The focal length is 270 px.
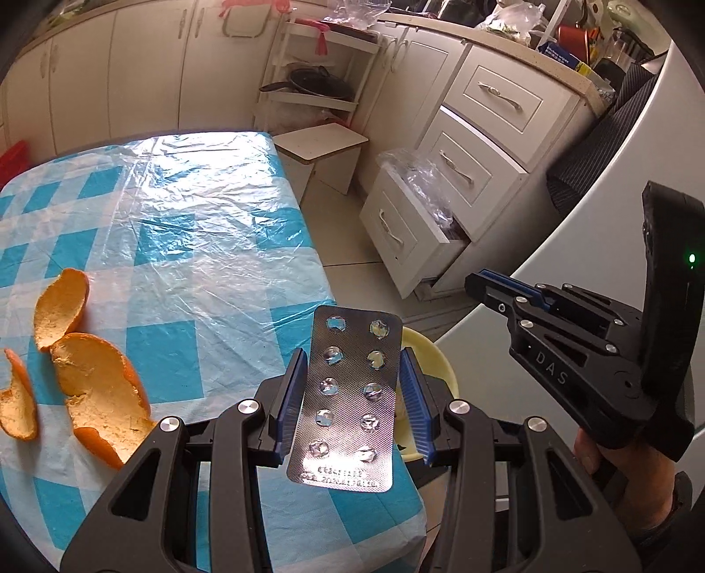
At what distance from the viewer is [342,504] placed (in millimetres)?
120

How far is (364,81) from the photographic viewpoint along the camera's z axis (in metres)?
0.866

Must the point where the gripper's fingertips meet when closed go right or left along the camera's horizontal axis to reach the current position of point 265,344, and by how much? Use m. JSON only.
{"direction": "left", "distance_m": 0.056}

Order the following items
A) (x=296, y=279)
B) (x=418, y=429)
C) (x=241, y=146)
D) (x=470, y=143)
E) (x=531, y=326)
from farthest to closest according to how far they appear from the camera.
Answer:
(x=470, y=143)
(x=241, y=146)
(x=296, y=279)
(x=531, y=326)
(x=418, y=429)

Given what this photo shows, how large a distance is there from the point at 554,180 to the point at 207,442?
2.134ft

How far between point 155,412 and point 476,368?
0.497m

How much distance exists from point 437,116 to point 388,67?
356mm

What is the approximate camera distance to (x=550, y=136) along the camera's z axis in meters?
0.368

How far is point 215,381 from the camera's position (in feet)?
0.480

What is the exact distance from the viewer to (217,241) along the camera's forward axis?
0.690 feet

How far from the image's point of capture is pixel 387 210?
0.729 meters

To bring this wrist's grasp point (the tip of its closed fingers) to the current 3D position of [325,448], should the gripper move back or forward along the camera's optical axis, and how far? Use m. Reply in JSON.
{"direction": "back", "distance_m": 0.031}

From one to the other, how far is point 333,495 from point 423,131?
2.723ft

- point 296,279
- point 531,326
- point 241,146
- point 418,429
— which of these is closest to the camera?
point 418,429

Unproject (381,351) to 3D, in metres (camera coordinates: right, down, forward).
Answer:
(0.014, 0.029, 0.120)

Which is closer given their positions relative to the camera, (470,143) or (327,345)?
(327,345)

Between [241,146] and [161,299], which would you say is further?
[241,146]

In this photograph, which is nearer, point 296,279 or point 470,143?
point 296,279

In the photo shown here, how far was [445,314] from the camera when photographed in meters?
0.866

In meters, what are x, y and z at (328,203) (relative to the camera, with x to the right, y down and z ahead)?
(-0.087, -0.317, 1.003)

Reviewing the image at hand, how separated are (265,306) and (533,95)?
0.628 metres

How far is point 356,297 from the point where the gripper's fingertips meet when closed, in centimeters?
65.3

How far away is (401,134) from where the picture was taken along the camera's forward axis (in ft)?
2.514

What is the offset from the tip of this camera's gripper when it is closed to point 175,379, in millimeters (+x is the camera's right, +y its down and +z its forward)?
(-110, 23, 7)

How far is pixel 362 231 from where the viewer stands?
3.171 feet

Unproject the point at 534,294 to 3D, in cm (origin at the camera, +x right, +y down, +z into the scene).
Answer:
(11.7, 0.5, 14.4)
